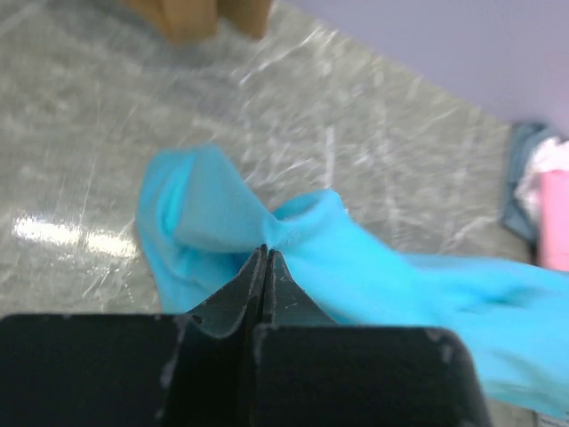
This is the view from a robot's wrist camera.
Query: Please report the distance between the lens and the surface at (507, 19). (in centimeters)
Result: Somewhere near 48.9 centimeters.
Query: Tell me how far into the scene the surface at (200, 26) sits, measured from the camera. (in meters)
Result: Somewhere near 0.294 meters.
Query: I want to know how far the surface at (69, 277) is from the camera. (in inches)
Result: Roughly 13.3 inches.
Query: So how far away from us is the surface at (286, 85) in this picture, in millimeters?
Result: About 489 millimeters from the camera.
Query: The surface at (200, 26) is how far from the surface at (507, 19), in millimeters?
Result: 450 millimeters or so.
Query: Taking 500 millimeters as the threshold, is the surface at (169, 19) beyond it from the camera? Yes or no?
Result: no
